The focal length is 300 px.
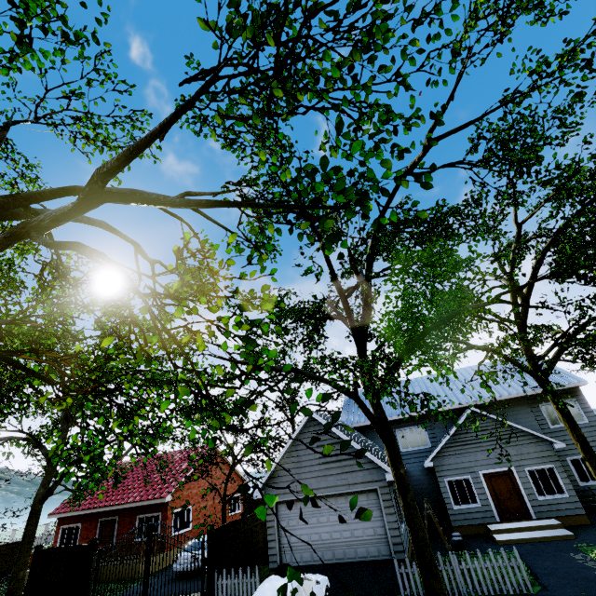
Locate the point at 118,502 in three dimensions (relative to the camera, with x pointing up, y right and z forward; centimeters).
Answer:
(-1410, -1237, 2056)

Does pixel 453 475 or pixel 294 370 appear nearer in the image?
pixel 294 370

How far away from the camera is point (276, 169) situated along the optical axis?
133 inches

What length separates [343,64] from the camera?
11.4 feet

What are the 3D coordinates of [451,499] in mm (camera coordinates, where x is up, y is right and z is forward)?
(-10857, 8249, 16047)

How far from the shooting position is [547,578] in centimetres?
981

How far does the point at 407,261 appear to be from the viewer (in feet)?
31.9

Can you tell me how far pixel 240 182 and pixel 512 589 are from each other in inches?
625

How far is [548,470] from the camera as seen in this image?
1526 centimetres

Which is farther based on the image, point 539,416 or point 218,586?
point 539,416

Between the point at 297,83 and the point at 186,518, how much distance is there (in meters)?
26.4

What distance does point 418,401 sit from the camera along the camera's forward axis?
862 inches

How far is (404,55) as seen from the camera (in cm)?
342

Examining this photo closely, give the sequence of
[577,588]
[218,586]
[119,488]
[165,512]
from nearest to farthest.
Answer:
[577,588] < [218,586] < [165,512] < [119,488]

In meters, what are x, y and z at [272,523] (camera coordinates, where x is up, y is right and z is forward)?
(-10.65, -1.21, 14.05)

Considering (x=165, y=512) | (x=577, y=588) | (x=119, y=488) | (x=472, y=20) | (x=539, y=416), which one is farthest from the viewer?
(x=119, y=488)

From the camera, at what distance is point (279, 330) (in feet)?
11.3

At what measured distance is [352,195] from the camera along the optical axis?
2.56 m

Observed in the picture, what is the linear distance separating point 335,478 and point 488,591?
625cm

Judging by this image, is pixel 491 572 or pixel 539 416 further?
pixel 539 416

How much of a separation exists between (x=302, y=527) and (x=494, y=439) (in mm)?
11382

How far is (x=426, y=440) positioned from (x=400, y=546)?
30.1 ft

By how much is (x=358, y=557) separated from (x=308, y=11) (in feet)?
56.0
